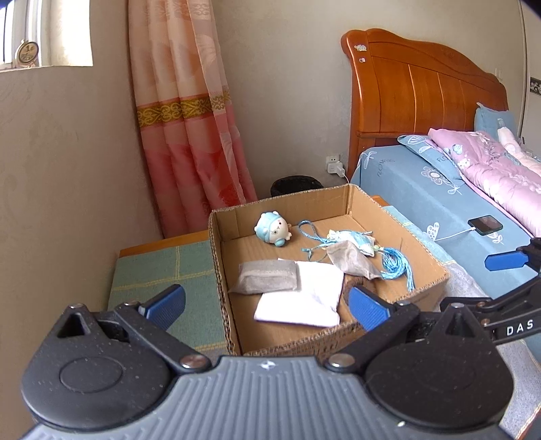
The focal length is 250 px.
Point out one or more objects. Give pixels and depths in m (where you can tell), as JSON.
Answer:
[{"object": "white folded cloth", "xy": [305, 298], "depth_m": 0.283}, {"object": "blue tasselled sachet", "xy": [355, 241]}, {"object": "blue plush toy", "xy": [274, 229], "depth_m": 0.370}, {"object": "open cardboard box", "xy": [386, 236], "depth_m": 0.348}]

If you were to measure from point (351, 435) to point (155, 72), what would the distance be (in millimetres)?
794

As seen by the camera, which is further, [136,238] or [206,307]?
[136,238]

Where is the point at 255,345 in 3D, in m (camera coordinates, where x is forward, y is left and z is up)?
(0.254, 0.013, -0.129)

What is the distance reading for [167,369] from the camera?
0.179 feet

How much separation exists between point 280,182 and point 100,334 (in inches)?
48.26

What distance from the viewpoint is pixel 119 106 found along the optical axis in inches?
19.60

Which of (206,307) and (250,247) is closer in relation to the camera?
(206,307)

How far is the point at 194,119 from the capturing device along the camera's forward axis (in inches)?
26.51

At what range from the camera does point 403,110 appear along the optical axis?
1.036 m

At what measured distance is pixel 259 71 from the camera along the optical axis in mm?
974

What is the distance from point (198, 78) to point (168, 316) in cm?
71.9

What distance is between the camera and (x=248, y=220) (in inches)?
15.75

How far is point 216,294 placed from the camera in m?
0.334

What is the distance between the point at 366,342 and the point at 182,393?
0.054 meters

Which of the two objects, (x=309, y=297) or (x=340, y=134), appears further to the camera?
(x=340, y=134)

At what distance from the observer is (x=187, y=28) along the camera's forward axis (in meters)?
0.529

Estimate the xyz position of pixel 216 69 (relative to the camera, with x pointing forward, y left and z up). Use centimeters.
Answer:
(65.6, 15.6, 48.8)
